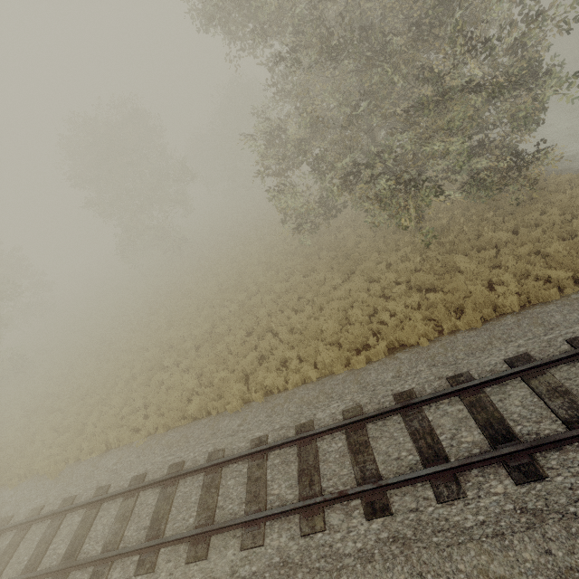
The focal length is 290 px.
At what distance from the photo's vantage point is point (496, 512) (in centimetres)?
502

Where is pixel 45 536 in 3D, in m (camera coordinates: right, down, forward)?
(-7.22, 7.33, 8.58)

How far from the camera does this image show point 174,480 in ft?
27.0

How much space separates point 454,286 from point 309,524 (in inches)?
330

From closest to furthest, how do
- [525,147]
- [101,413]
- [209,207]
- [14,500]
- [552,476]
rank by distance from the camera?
[552,476] < [14,500] < [101,413] < [525,147] < [209,207]

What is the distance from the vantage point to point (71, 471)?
35.4ft

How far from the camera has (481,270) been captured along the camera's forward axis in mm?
10602

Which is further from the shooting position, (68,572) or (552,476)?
(68,572)

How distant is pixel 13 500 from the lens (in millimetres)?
10836

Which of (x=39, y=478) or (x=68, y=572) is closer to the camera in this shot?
(x=68, y=572)

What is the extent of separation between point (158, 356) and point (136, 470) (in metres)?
6.98

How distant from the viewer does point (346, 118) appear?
9.88 m

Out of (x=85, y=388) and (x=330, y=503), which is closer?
(x=330, y=503)

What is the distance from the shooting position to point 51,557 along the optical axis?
8000mm

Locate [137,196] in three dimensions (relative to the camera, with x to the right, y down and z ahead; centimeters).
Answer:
(-1448, -886, 2767)

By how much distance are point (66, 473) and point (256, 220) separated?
2629 centimetres

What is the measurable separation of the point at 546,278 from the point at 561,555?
7.78 metres

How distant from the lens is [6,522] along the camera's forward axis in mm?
9750

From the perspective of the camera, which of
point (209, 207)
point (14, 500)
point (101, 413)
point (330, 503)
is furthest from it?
point (209, 207)

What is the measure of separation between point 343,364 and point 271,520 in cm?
482

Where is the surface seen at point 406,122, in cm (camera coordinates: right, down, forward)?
(380, -541, 939)

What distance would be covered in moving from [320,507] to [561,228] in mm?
12693
